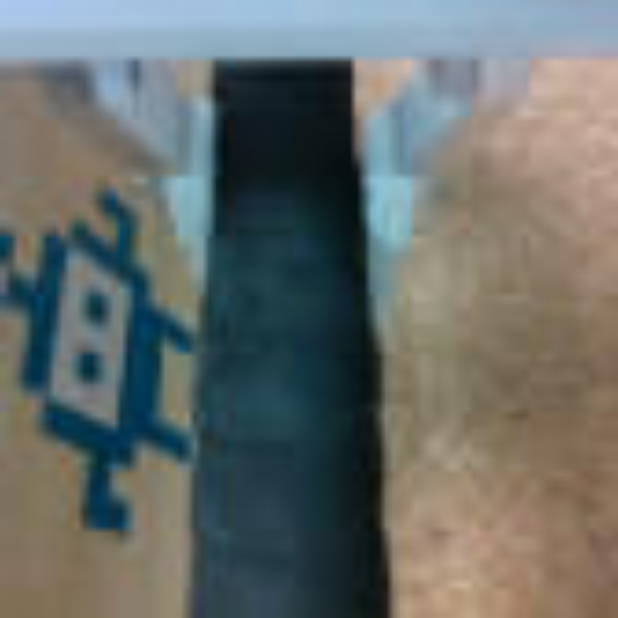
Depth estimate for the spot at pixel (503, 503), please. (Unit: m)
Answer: 0.246 metres
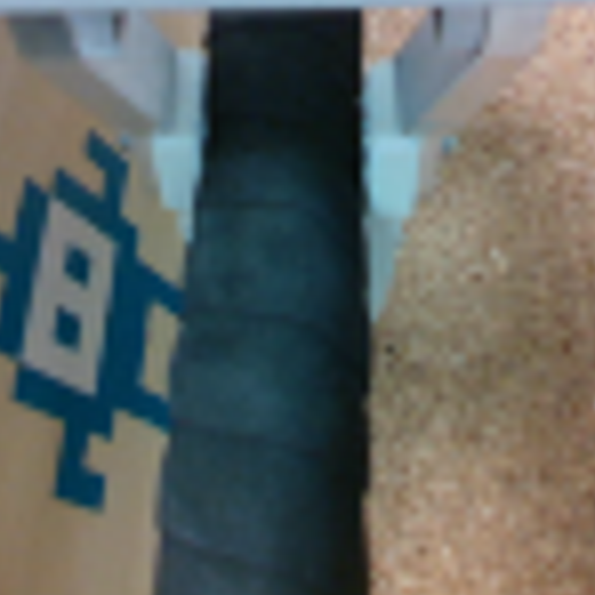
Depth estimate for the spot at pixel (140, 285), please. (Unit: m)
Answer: 0.196 metres
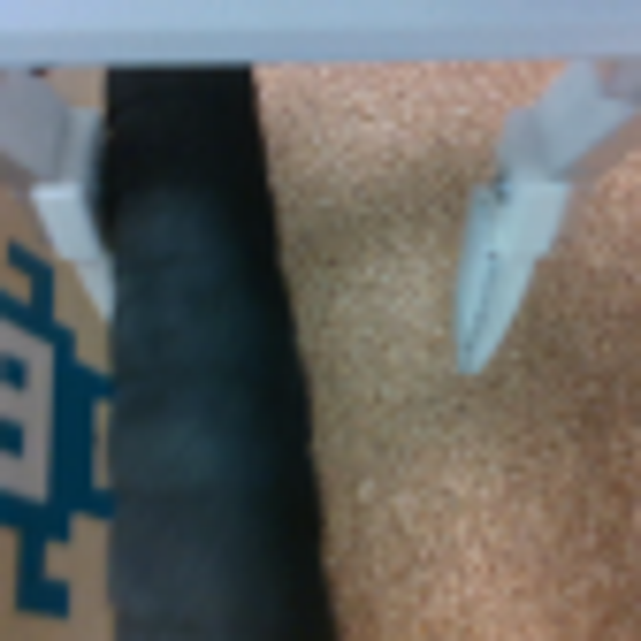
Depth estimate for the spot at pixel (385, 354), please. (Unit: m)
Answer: 0.294 metres
